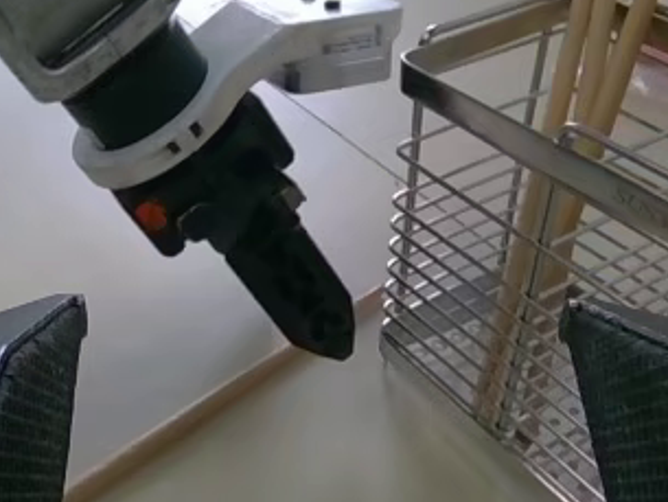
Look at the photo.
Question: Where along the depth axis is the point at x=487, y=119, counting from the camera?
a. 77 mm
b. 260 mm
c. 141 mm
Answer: b

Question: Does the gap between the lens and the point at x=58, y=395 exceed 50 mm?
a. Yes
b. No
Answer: a

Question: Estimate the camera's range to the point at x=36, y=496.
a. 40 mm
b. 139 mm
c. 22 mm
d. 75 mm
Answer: d

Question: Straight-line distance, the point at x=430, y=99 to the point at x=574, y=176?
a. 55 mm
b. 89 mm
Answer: a

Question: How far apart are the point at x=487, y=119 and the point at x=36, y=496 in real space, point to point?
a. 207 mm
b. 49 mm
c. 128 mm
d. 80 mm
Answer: a

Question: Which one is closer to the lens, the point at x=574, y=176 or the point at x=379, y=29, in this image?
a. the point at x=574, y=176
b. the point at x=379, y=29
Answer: a

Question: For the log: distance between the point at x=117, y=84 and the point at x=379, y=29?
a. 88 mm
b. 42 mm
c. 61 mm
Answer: a

